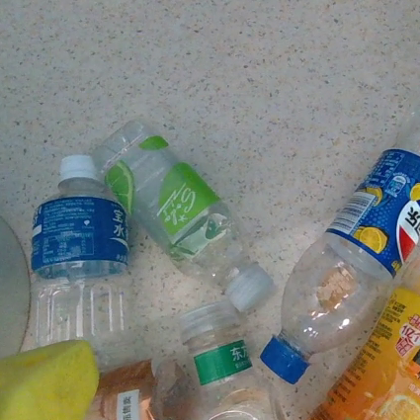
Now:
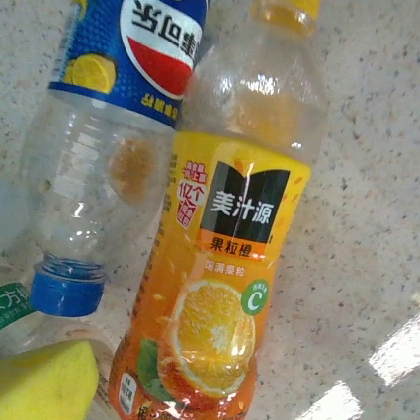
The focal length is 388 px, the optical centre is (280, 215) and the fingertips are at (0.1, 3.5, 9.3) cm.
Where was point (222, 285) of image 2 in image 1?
[415, 404]
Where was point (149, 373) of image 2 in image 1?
out of view
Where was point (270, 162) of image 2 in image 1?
out of view
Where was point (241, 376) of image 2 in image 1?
out of view
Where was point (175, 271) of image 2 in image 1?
[386, 381]
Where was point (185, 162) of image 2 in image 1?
[413, 314]
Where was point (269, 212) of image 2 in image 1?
out of view
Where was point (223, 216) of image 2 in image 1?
out of view
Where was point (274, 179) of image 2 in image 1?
out of view
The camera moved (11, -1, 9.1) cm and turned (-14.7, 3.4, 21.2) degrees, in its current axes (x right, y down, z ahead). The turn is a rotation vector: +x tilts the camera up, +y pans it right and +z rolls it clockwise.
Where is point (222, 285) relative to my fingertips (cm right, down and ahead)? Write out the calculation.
Match in image 1: (415, 404)
Lens distortion: small
With the camera's turn undone = (415, 404) rotated by (14.7, -3.4, -21.2) degrees = (418, 241)
Shift in x = 418 - 222 = 196 px
Pixels from centre = 418 - 280 = 138 px
Depth = (focal length * move right - pixels from centre * move ahead) / shift = (388 * 11 - 138 * 9.1) / 196 = (4268 - 1255.8) / 196 = 3012.2 / 196 = 15.4 cm
Right of the camera = (x - centre x) * depth / focal length = (222 - 280) * 15.4 / 388 = -2.3 cm
Down from the camera = (y - centre y) * depth / focal length = (285 - 215) * 15.4 / 388 = 2.8 cm
From the fingertips = (right, down, depth) - fingertips = (-2.3, 2.8, 15.4) - (0.1, 3.5, 9.3) = (-2.4, -0.7, 6.1) cm
Between the fingers? no
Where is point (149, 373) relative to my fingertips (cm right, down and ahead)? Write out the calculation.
Match in image 1: out of view, so can't triangulate
Depth ~ 15.0 cm
Right of the camera = (x - centre x) * depth / focal length = (149 - 280) * 15.0 / 388 = -5.1 cm
Down from the camera = (y - centre y) * depth / focal length = (373 - 215) * 15.0 / 388 = 6.1 cm
From the fingertips = (right, down, depth) - fingertips = (-5.1, 6.1, 15.0) - (0.1, 3.5, 9.3) = (-5.2, 2.6, 5.7) cm
Between the fingers? no
